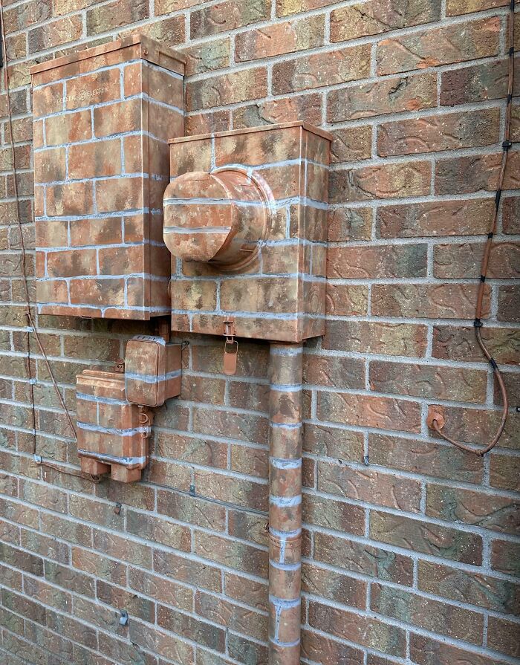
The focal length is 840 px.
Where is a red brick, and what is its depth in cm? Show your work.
Position in the image: (439, 47)
Edge pixels: (377, 59), (498, 33)
Size in pixels = sqrt((498 - 377)^2 + (59 - 33)^2) = 124 px
Real size: about 20.8 cm
Depth = focal length * real size / size in pixels = 840 * 20.8 / 124 = 140.9 cm
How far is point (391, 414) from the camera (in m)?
1.494
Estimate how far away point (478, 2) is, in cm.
137.3
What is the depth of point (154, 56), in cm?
158.5
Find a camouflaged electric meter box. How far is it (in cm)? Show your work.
Position in the image: (105, 177)
Edge pixels: (96, 316), (114, 41)
Size in pixels = sqrt((114 - 96)^2 + (316 - 41)^2) = 276 px
Real size: about 53.2 cm
Depth = focal length * real size / size in pixels = 840 * 53.2 / 276 = 161.9 cm
